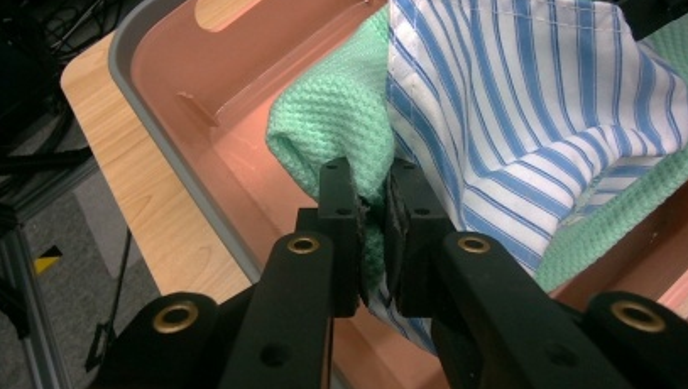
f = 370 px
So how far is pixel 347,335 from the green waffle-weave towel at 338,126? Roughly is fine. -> approx 107 millimeters
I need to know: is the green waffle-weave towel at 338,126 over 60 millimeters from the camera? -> Yes.
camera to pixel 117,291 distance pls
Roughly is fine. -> That's 1009 millimeters.
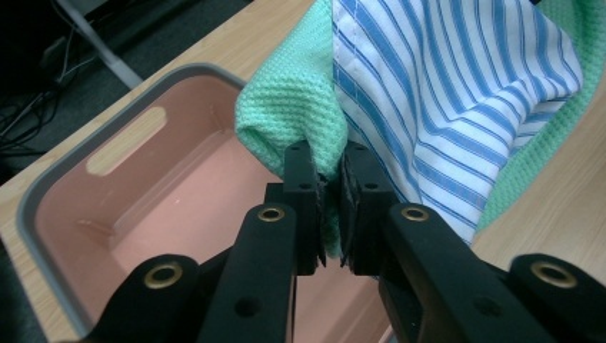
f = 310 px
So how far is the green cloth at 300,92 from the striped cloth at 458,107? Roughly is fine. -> approx 71 millimeters
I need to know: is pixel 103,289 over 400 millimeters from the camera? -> No.
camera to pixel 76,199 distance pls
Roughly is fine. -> That's 264 millimeters.
